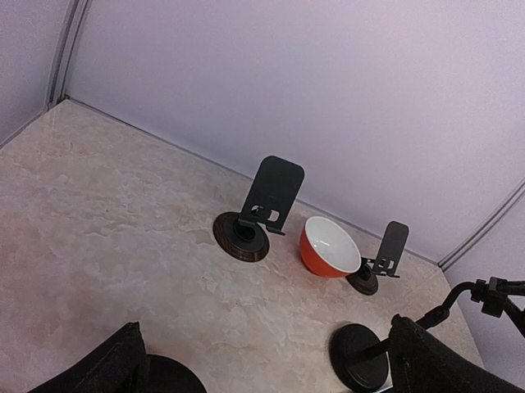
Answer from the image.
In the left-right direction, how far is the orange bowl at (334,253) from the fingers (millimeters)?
right 125
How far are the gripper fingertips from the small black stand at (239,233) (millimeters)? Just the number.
328
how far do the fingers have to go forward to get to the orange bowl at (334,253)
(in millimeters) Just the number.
334
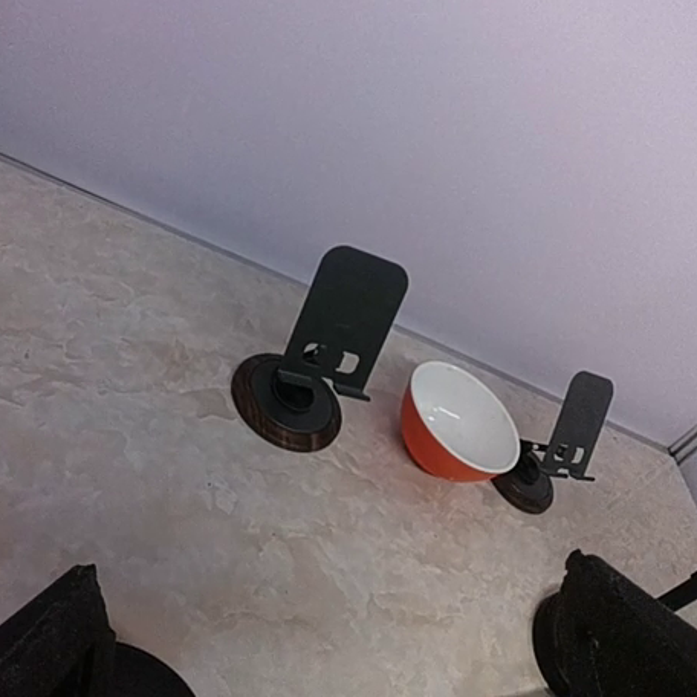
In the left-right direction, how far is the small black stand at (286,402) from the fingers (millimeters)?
left 29
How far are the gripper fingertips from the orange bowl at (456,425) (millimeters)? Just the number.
396
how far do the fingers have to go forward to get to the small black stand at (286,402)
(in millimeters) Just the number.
271
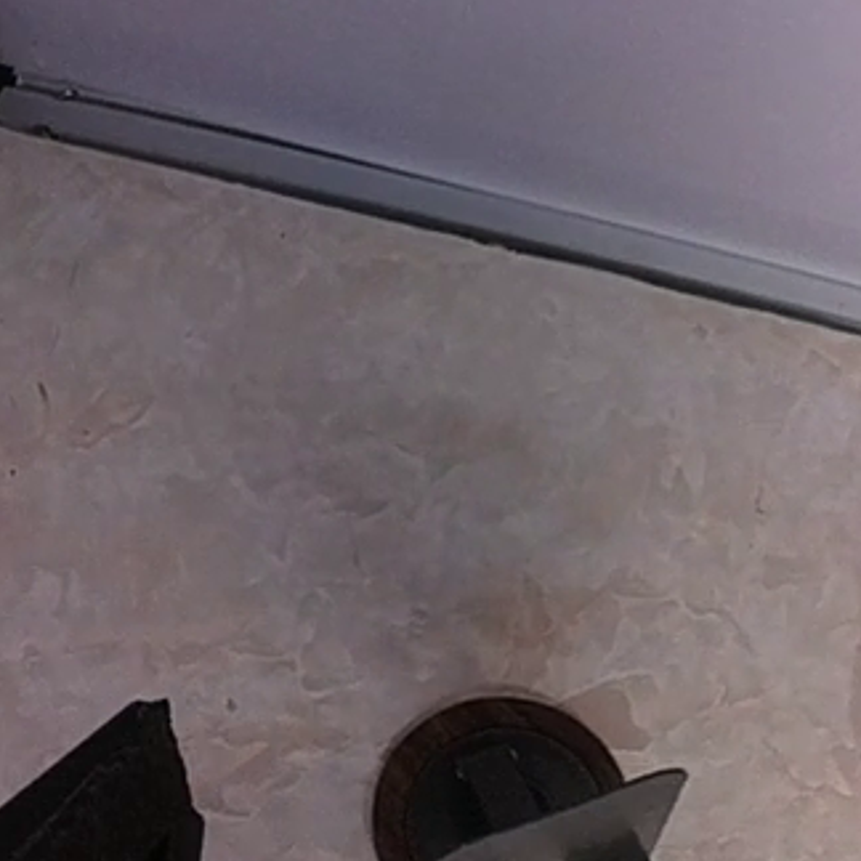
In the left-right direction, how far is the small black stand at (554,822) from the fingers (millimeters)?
left 5
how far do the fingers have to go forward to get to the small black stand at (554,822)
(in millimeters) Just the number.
56
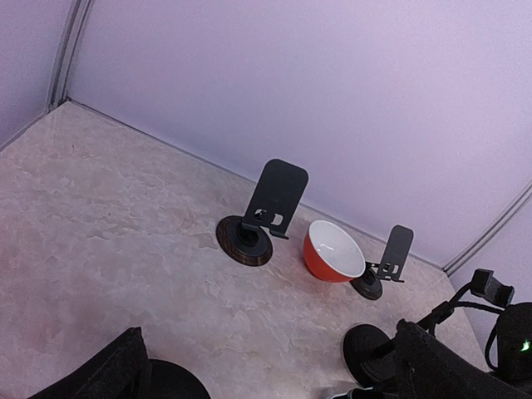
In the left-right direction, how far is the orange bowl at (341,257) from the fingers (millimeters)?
right 128
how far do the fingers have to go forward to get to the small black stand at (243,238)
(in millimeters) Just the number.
289
